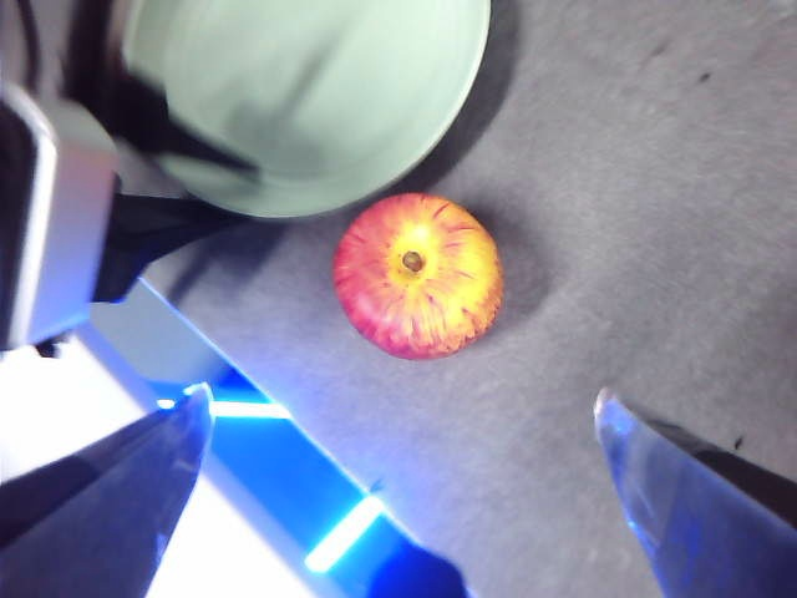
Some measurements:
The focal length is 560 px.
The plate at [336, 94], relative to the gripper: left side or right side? left
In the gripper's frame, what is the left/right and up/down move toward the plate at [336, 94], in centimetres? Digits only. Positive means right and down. [-3.8, -6.5]
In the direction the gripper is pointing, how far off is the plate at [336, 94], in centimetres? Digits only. 20.9
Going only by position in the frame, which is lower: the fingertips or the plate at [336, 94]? the fingertips
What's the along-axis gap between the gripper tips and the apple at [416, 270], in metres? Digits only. 0.098
